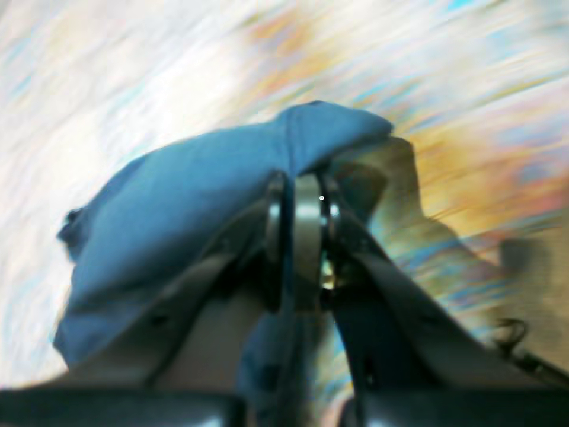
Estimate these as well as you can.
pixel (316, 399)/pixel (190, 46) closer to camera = pixel (316, 399)
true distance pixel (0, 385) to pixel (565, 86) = 64 cm
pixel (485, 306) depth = 23 cm
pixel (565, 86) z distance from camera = 24 cm
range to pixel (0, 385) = 39 cm
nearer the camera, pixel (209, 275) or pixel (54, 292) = pixel (209, 275)
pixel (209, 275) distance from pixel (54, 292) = 40 cm
